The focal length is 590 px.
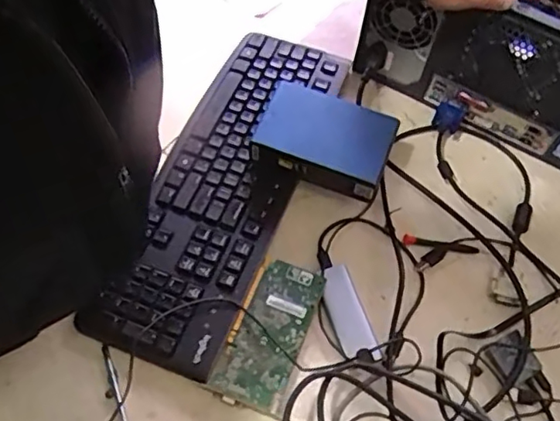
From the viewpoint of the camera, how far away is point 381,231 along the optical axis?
2.084 ft

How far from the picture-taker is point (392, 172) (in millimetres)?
644

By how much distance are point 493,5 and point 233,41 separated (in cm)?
115.3

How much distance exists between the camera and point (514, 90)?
2.218ft

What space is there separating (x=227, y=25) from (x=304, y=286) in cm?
120.7

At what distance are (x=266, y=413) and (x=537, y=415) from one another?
254mm

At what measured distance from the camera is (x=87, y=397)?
0.540 m

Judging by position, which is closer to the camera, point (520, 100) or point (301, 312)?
point (301, 312)

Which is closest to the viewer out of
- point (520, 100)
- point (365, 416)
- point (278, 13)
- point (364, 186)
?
point (365, 416)

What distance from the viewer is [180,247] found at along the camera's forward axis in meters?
0.597

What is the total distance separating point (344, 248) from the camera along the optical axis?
62.4 centimetres

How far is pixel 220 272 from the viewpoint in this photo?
58.6 centimetres

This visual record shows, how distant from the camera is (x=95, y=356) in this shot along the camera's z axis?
0.558 meters

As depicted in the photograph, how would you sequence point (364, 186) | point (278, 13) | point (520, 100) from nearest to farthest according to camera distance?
point (364, 186)
point (520, 100)
point (278, 13)

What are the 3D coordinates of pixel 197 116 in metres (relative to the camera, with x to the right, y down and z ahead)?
(-0.094, -0.107, 0.677)

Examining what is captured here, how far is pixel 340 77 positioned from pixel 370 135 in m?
0.115

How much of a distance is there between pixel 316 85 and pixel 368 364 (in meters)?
0.328

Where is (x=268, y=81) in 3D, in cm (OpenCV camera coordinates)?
(-1.4, -15.0, 69.1)

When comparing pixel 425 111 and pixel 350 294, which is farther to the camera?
pixel 425 111

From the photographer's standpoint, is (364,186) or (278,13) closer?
(364,186)

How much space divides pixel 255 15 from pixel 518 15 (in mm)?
1161

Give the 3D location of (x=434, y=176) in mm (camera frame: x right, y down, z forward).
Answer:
(173, -39, 666)

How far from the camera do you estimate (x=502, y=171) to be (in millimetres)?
680
